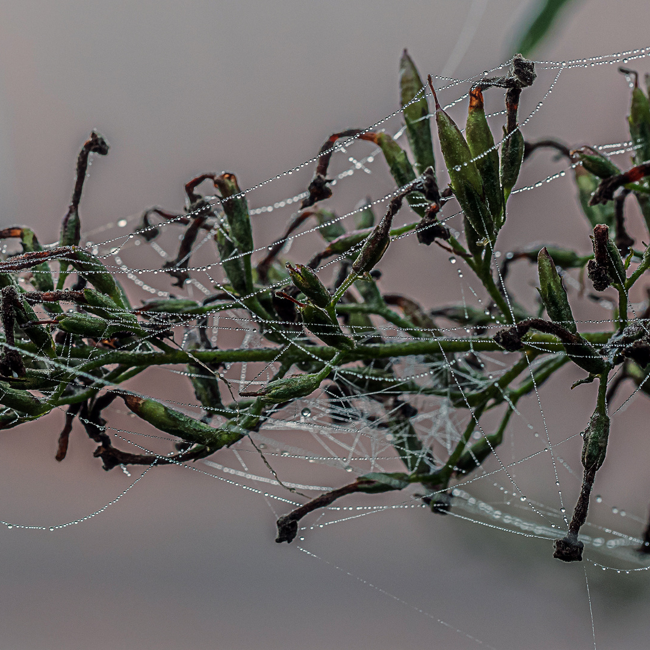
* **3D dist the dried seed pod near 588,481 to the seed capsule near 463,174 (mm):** 36
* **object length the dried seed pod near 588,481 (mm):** 19
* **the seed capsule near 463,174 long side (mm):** 19
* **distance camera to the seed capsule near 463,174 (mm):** 113
